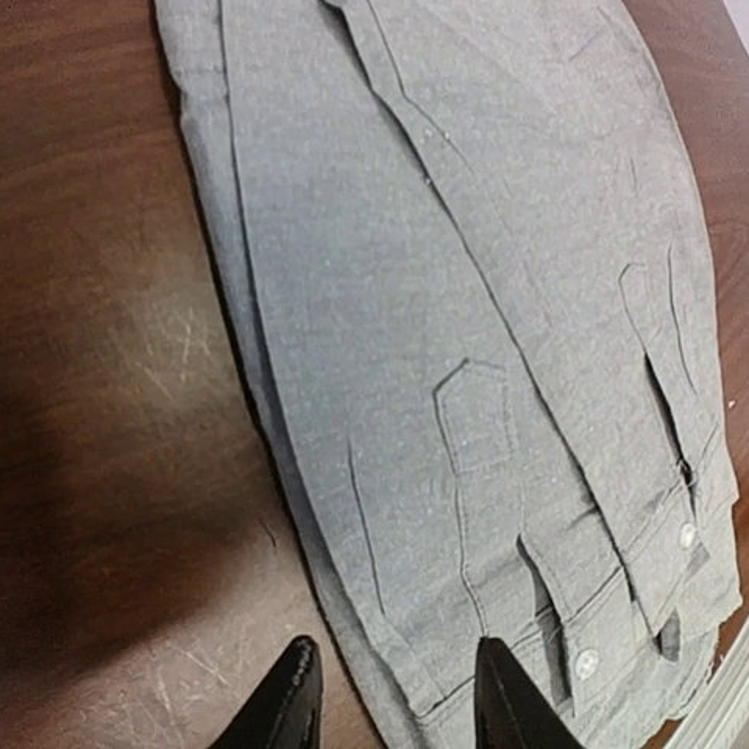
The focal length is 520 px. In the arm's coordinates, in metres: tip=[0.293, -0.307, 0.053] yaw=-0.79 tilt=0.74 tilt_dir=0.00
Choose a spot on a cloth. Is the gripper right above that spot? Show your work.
Cloth: pixel (450, 195)
Where the gripper would land: (304, 597)
Error right in the image ≈ 0.039 m
Error up in the image ≈ 0.115 m
Image right, in the arm's axes = (cos(yaw), sin(yaw)) = (cos(-0.79), sin(-0.79)) = (0.704, -0.710)
Image up, in the arm's axes = (-sin(yaw), cos(yaw)) = (0.710, 0.704)
Move = error right × image right + error up × image up = 0.039 × (0.704, -0.710) + 0.115 × (0.710, 0.704) = (0.109, 0.053) m
Goal = tip + move = (0.293, -0.307) + (0.109, 0.053) = (0.402, -0.254) m
Length of the move = √(0.109² + 0.053²) = 0.121 m
Lined up (within 0.02 m)? 0.121 ≥ 0.02, so no
